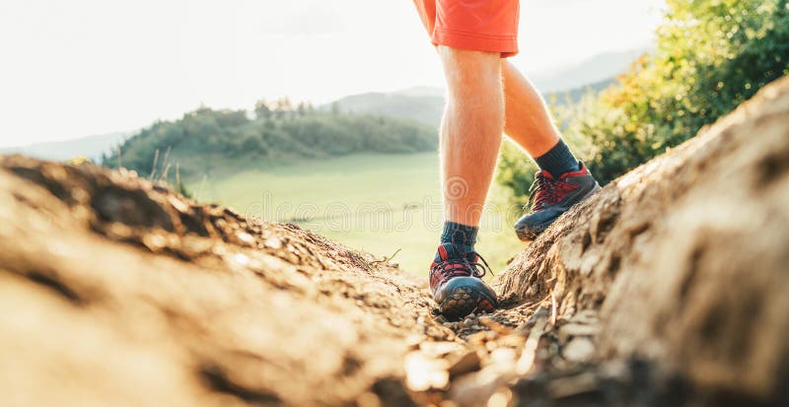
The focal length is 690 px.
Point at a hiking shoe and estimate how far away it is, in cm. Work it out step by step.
Location: (553, 199)
Edges: (515, 232), (588, 170)
Size in pixels = sqrt((588 - 515)^2 + (232 - 170)^2) = 96 px
Actual size: about 20.9 cm
Depth = focal length * actual size / size in pixels = 690 * 20.9 / 96 = 150.2 cm
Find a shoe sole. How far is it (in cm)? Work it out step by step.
Location: (547, 224)
Edges: (520, 238), (602, 188)
Size in pixels = sqrt((602 - 520)^2 + (238 - 188)^2) = 96 px
Actual size: about 21.0 cm
Depth = focal length * actual size / size in pixels = 690 * 21.0 / 96 = 150.9 cm
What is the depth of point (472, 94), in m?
1.21
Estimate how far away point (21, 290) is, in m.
0.59
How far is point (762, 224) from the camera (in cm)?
56.9
